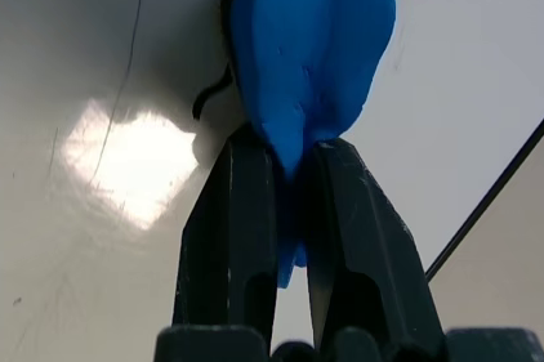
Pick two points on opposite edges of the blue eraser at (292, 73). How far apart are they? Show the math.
Physical size ≈ 3.0 cm
Opposite edges: (236, 78), (375, 68)
Size in the image = √((375 - 236)² + (78 - 68)²) = 139 px
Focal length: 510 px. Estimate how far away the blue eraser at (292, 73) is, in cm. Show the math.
Depth = focal length × physical size / size in the image = 510 × 3.0 / 139 = 11.0 cm
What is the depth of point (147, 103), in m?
0.13
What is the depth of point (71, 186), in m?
0.13
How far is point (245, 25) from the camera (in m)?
0.10
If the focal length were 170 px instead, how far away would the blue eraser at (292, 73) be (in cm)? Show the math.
Depth = focal length × physical size / size in the image = 170 × 3.0 / 139 = 3.7 cm
